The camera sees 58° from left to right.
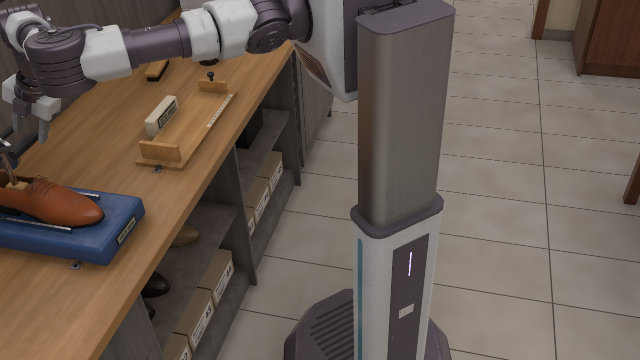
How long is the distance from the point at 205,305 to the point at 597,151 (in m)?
2.127

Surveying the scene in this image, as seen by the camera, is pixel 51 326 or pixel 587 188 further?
pixel 587 188

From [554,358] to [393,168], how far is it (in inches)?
50.19

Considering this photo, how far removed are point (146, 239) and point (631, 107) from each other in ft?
9.514

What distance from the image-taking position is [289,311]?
2.232 meters

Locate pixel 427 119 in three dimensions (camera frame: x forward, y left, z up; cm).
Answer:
(113.9, -21.4, 12.0)

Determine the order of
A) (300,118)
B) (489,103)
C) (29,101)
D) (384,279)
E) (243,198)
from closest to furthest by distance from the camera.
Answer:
(29,101), (384,279), (243,198), (300,118), (489,103)

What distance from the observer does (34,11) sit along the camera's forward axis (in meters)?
1.089

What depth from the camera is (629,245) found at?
7.964ft

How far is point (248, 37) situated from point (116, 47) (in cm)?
22.7

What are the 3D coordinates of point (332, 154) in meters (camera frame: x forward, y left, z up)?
(3.013, -0.066, 0.134)

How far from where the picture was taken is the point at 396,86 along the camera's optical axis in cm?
104.6

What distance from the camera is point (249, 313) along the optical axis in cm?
223.2

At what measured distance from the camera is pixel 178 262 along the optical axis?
1.868 metres

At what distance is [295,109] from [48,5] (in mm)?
1086

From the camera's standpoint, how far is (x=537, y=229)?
2523mm

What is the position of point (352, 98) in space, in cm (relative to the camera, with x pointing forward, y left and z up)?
(116.4, -6.6, 16.6)

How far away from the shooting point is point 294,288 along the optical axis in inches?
91.34

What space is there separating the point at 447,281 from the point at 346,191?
698 millimetres

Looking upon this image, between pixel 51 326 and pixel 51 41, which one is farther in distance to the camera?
pixel 51 326

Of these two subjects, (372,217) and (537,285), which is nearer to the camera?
(372,217)

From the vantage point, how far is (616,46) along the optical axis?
3344 mm

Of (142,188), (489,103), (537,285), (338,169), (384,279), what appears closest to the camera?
(384,279)
